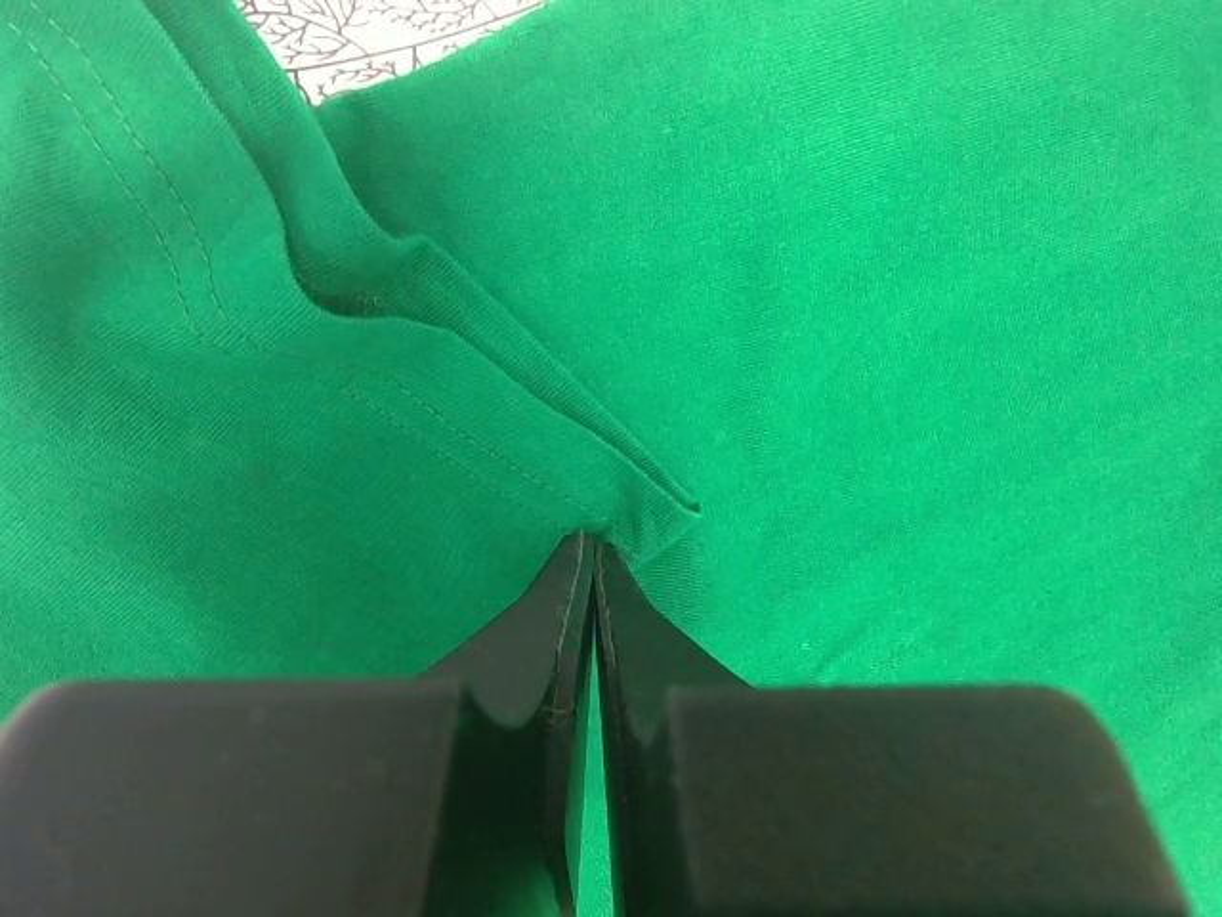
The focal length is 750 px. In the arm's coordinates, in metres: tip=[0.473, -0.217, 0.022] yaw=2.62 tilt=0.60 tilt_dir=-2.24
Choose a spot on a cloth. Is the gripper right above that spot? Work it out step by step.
Cloth: pixel (821, 300)
Where the gripper would land: (589, 555)
Gap right in the picture ≈ 0.043 m
Gap up in the picture ≈ 0.050 m
Picture right, in the arm's axes = (cos(yaw), sin(yaw)) = (cos(2.62), sin(2.62)) = (-0.867, 0.498)
Picture up, in the arm's axes = (-sin(yaw), cos(yaw)) = (-0.498, -0.867)
Move = gap right * picture right + gap up * picture up = 0.043 * (-0.867, 0.498) + 0.050 * (-0.498, -0.867) = (-0.062, -0.022) m
Goal = tip + move = (0.473, -0.217) + (-0.062, -0.022) = (0.411, -0.239) m
Length of the move = sqrt((-0.062)^2 + (-0.022)^2) = 0.066 m
Lined up (within 0.02 m)? 0.066 >= 0.02, so no
